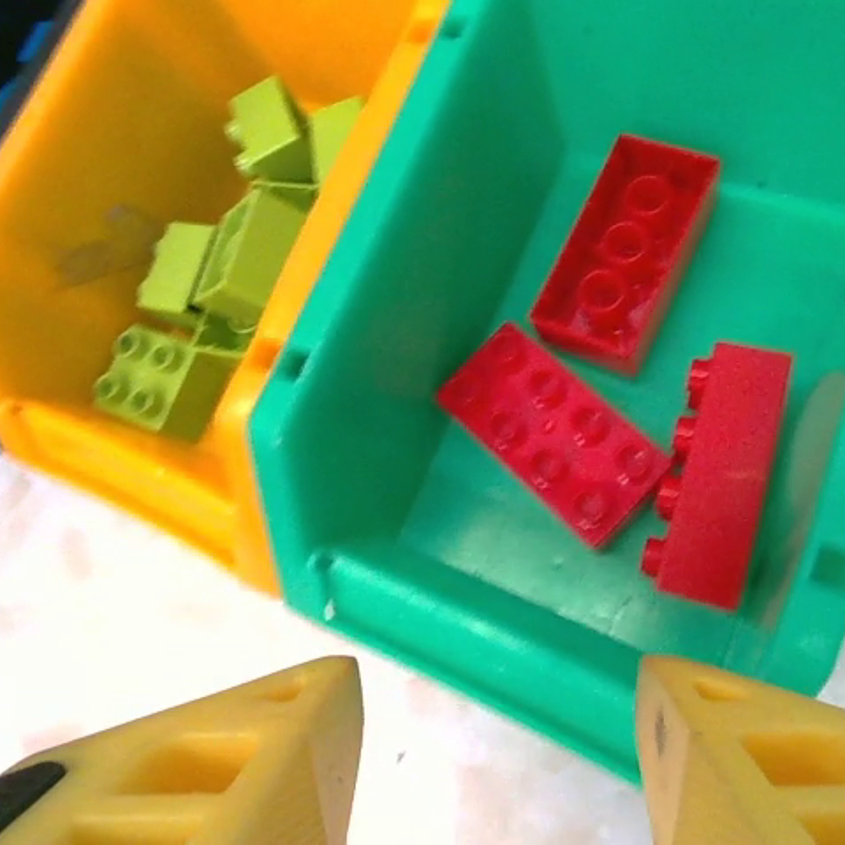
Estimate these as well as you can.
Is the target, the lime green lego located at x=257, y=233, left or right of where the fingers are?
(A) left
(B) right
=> A
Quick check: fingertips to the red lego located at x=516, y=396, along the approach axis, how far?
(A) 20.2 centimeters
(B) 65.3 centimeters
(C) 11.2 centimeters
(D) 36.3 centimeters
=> C
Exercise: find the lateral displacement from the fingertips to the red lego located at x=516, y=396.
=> Right: 0.6 centimeters.
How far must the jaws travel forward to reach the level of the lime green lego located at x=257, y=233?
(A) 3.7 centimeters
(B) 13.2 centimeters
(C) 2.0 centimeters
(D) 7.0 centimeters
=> B
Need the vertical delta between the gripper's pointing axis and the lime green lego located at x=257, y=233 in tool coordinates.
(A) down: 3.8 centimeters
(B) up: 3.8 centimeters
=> B
